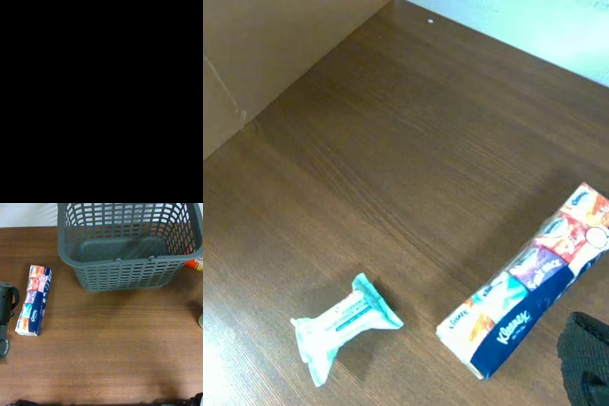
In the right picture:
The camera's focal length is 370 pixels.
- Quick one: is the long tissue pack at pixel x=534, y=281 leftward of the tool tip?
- no
